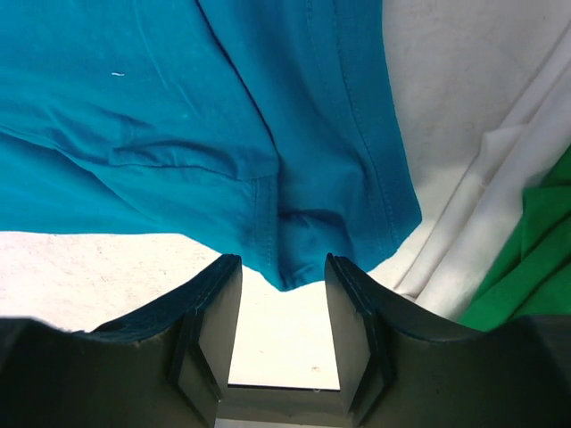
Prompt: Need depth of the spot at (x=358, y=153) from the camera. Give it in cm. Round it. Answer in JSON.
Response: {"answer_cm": 14}

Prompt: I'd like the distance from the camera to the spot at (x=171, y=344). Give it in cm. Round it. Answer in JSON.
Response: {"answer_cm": 6}

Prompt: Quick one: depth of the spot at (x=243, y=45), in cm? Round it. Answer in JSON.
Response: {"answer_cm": 12}

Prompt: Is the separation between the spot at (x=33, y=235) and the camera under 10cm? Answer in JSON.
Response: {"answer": false}

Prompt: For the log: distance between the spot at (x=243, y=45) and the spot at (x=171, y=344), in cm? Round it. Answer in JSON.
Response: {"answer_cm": 10}

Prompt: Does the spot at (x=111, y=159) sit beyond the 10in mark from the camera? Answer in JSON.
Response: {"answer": false}

